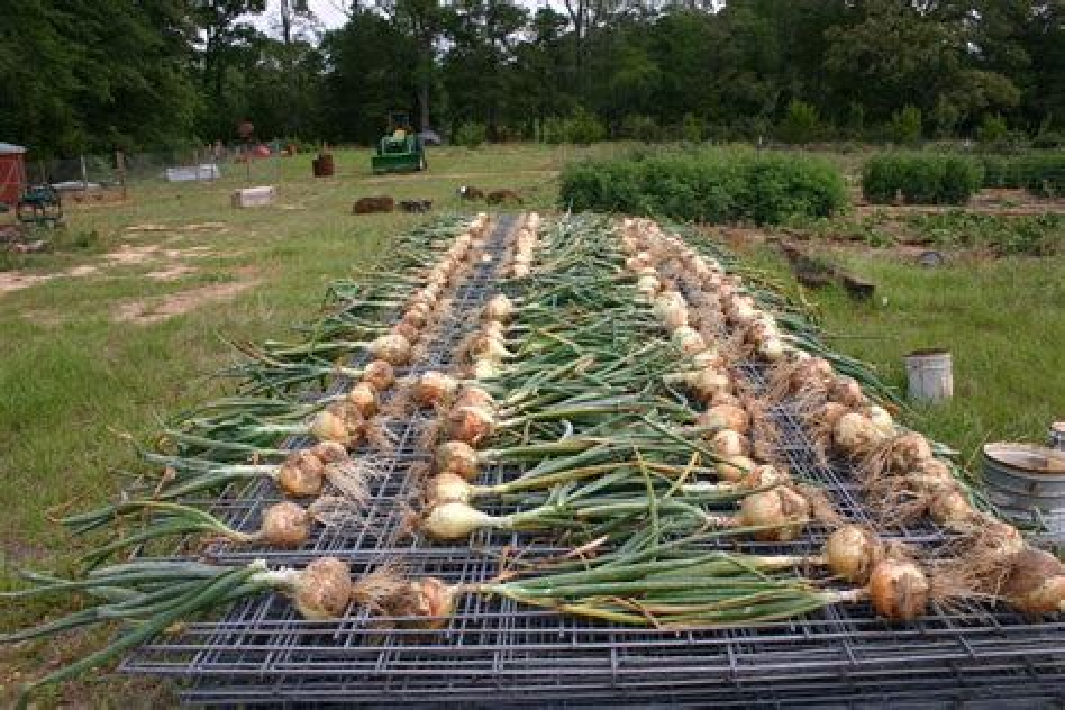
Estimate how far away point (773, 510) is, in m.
2.06
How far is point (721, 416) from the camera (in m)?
2.61
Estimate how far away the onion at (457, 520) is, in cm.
207.0
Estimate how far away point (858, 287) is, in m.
6.00
